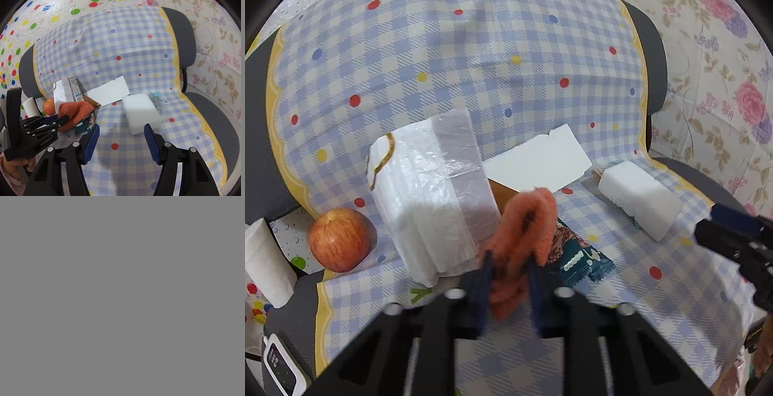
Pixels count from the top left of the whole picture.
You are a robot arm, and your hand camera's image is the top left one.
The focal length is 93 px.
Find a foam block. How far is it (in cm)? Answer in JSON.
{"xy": [140, 111], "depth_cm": 20.0}
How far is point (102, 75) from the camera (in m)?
0.30
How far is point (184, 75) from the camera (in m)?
0.30
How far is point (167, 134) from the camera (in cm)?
17.7
